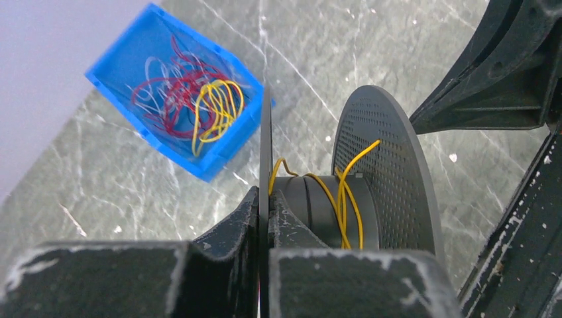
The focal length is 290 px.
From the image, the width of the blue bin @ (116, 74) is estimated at 15 cm.
